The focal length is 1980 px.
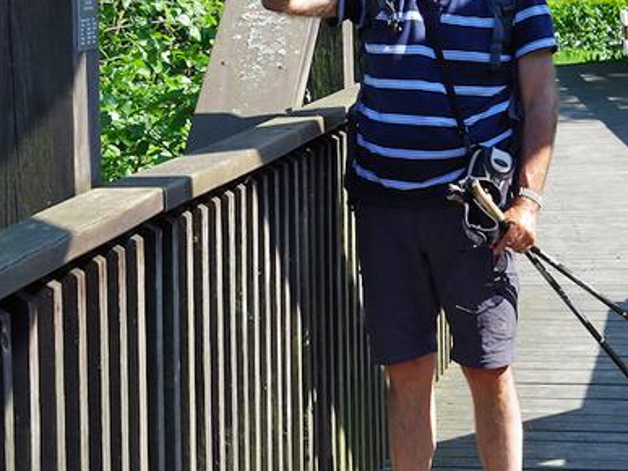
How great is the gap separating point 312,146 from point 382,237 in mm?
456

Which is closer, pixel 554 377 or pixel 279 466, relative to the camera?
pixel 279 466

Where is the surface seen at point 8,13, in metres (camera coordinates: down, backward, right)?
(-0.38, -3.34, -0.52)

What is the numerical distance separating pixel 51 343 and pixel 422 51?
181cm

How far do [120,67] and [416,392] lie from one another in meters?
5.13

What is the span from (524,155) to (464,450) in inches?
72.5

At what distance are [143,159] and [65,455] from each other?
22.3 feet

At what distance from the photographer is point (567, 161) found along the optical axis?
1458cm

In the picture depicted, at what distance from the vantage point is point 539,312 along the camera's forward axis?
27.9 feet

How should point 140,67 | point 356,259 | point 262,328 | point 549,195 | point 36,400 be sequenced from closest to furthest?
point 36,400 → point 262,328 → point 356,259 → point 140,67 → point 549,195

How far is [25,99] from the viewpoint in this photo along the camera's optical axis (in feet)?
11.0

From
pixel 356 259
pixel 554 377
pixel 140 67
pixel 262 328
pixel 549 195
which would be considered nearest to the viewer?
pixel 262 328

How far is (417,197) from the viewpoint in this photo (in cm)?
448

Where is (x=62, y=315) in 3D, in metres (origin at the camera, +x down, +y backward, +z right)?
(0.12, -2.86, -0.36)

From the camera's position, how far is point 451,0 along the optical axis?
14.4 feet

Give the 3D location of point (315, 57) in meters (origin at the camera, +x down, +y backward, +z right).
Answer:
(-0.63, -7.03, 0.01)

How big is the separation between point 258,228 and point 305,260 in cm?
54

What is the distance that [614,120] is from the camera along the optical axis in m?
17.7

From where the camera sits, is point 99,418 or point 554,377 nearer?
point 99,418

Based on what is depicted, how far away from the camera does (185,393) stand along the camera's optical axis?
142 inches

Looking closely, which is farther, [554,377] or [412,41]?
[554,377]

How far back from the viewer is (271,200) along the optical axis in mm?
4393

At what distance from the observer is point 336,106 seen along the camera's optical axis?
5.39 metres
